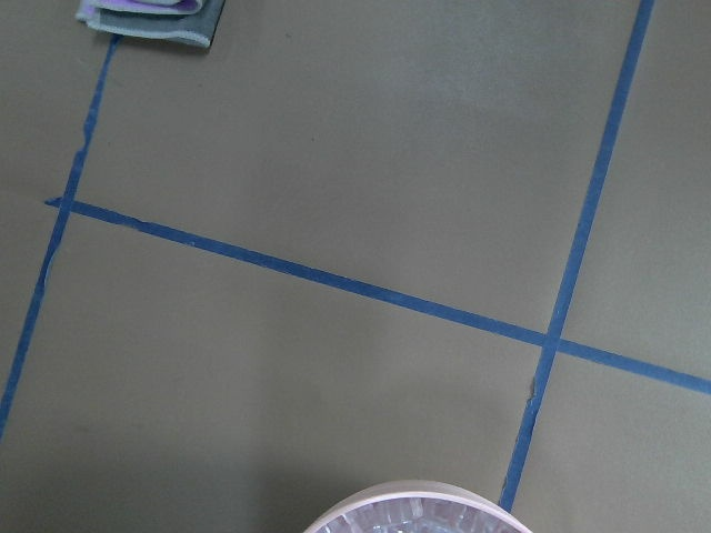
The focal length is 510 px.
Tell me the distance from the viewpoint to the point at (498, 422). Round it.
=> 39 centimetres.
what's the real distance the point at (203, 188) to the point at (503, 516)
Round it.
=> 32 centimetres.
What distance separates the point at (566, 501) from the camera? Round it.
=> 38 centimetres.
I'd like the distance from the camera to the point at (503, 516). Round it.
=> 29 centimetres.
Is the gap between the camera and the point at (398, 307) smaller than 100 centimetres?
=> Yes.
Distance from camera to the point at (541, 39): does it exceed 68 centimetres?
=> No.
